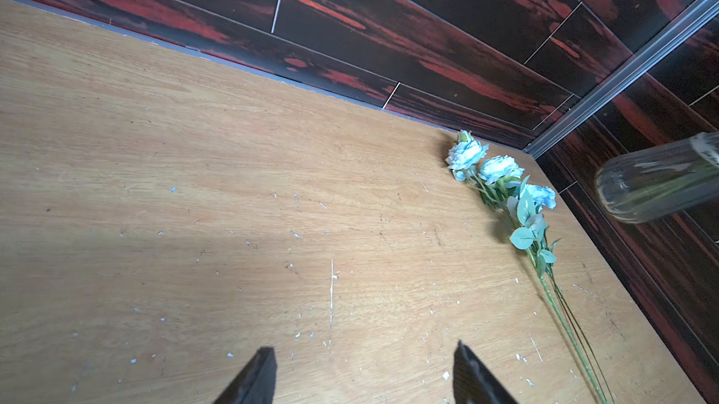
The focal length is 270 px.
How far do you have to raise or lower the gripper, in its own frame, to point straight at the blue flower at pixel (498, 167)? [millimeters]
Down: 63 millimeters.
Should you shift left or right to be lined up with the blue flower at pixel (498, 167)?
Right.
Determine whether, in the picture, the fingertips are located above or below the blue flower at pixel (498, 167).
Below.
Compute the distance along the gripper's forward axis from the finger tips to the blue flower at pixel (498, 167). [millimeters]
365 millimeters.
